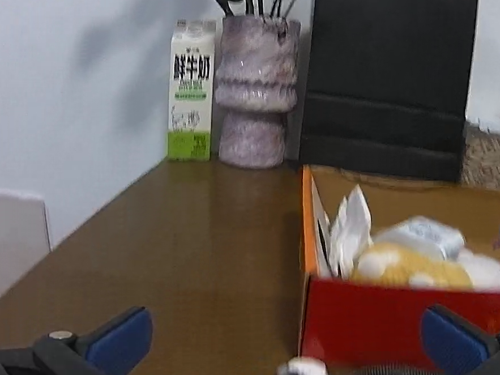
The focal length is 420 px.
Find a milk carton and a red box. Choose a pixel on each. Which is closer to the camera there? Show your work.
Milk carton: pixel (190, 92), depth ~ 65.6 cm
Red box: pixel (470, 301), depth ~ 23.4 cm
Compare the depths: 23.4 < 65.6
Closer to the camera: red box
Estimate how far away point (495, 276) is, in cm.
29.6
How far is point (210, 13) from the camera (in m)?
0.70
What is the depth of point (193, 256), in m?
0.39
